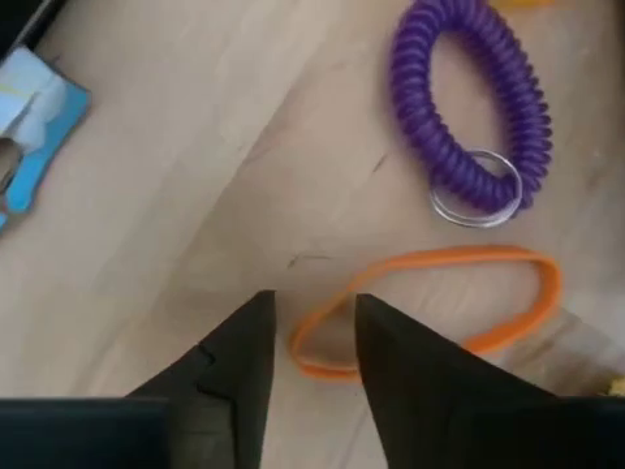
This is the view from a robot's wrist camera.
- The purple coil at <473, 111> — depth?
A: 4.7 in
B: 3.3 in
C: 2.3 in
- A: 4.7 in
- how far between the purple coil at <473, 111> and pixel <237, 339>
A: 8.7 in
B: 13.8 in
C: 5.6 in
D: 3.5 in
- D: 3.5 in
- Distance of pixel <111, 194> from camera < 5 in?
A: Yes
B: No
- A: Yes
